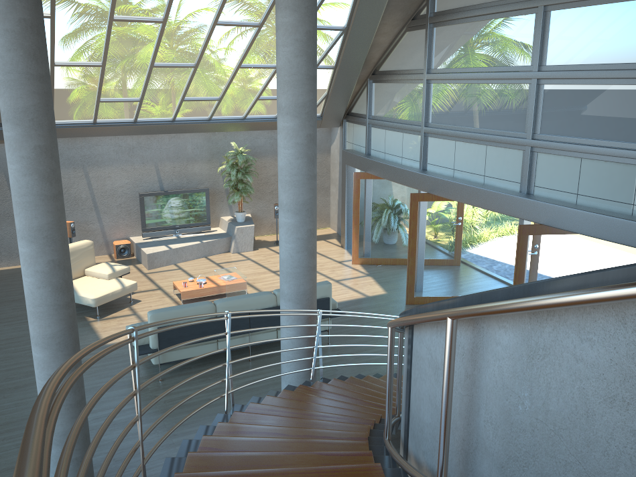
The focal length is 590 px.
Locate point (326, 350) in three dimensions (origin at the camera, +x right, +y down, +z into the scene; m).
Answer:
(0.12, 1.63, 8.61)

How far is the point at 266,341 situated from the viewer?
5058 mm

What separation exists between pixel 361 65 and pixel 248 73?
2184mm

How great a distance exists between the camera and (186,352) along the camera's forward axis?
7879mm

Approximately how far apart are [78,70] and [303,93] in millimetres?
5744

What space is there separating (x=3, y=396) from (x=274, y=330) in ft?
11.5

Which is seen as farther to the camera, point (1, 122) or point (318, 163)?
point (318, 163)

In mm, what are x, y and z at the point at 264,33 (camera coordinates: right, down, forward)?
(-879, -3355, 9737)

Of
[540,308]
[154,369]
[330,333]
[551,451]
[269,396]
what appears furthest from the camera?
[330,333]

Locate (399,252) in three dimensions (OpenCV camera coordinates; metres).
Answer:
(1.72, 0.29, 12.59)

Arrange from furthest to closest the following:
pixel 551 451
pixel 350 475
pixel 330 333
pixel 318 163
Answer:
pixel 318 163
pixel 330 333
pixel 350 475
pixel 551 451

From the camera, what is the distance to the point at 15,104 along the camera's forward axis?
4.45m

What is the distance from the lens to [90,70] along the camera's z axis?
9.66m

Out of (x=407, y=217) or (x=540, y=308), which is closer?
(x=540, y=308)

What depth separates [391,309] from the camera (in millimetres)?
10170

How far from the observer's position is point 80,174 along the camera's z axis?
41.7ft

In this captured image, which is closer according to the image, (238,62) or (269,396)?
(269,396)

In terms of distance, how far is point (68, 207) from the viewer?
12768 millimetres

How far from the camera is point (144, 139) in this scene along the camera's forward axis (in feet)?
43.2

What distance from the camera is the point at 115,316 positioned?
985 centimetres

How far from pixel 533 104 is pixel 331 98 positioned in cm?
550

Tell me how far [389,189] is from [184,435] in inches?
282

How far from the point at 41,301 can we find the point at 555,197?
6242mm
